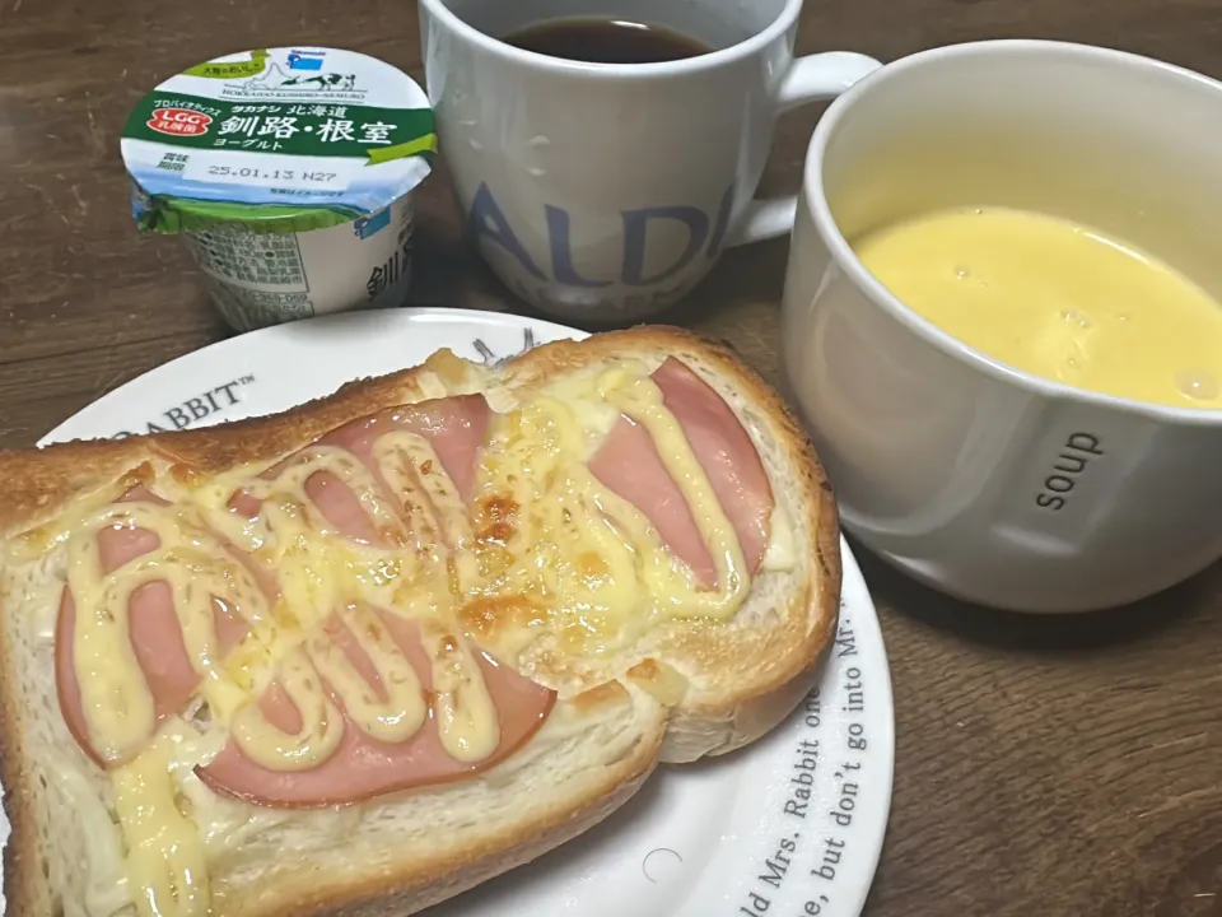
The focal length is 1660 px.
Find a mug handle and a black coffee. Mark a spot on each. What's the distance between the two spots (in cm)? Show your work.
Mug handle: pixel (796, 94), depth ≈ 41.5 cm
Black coffee: pixel (606, 41), depth ≈ 44.3 cm
Offset in the image plane ≈ 5.2 cm
Depth offset = 44.3 - 41.5 = 2.8 cm
Distance = √(offset in the image plane² + depth offset²) = √(5.2² + 2.8²) = 5.9 cm
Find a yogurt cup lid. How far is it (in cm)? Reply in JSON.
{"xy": [276, 142], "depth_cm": 41.7}
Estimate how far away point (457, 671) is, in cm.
35.5
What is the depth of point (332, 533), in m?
0.369
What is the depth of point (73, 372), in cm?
43.3
